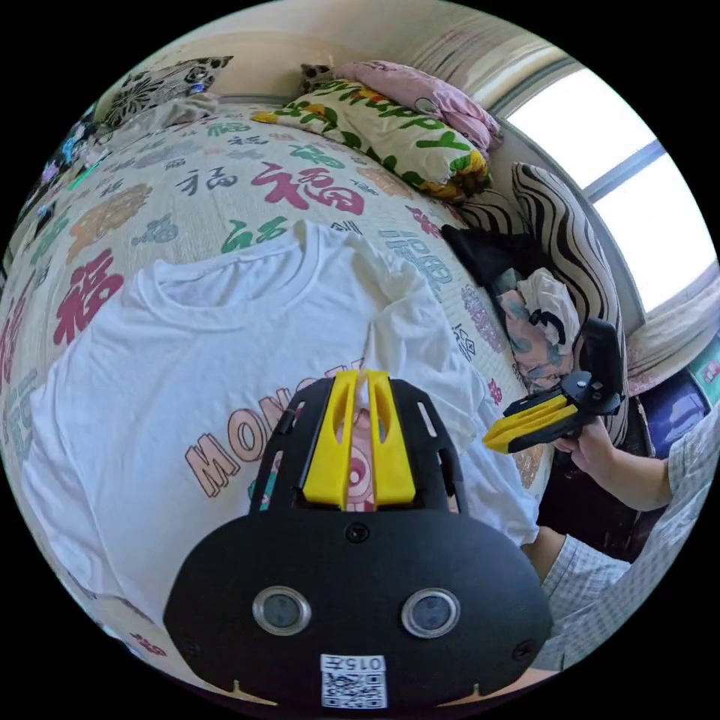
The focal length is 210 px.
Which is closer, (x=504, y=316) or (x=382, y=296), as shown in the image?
(x=382, y=296)

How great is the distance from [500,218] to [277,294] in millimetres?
987

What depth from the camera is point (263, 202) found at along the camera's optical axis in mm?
264

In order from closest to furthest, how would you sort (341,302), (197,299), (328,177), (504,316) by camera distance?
(197,299) → (341,302) → (328,177) → (504,316)

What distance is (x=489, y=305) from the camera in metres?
0.51

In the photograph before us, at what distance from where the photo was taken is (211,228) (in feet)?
0.69

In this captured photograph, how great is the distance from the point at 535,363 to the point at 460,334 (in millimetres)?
329

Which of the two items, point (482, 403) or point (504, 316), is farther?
point (504, 316)

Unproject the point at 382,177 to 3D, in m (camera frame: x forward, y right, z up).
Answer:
(0.542, 0.067, 0.639)

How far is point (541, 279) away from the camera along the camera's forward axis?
0.45m

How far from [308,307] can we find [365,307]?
0.264ft

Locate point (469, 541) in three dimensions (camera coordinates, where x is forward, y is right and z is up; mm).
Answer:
(41, 29, -48)

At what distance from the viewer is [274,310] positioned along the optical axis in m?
0.22

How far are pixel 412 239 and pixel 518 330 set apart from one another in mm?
380

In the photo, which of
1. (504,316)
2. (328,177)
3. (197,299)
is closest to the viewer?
(197,299)

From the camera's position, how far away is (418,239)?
1.442 feet

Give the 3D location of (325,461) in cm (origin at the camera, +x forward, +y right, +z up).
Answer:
(7.1, -1.4, -3.4)

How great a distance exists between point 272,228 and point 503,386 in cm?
52.7

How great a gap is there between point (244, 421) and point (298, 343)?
98 mm

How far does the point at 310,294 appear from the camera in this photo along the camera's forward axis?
246 mm

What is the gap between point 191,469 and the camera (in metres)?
0.14

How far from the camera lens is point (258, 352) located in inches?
7.79

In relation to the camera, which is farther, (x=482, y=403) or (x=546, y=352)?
(x=546, y=352)
